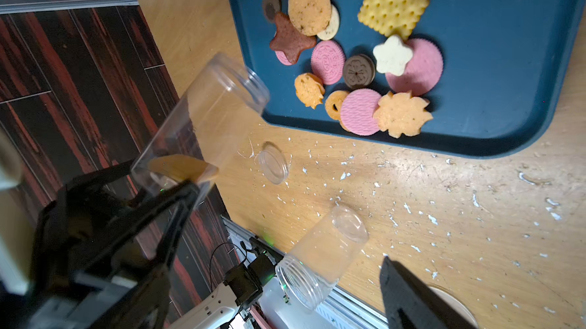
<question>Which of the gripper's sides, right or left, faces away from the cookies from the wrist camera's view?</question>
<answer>left</answer>
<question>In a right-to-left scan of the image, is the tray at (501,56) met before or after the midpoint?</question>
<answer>before</answer>
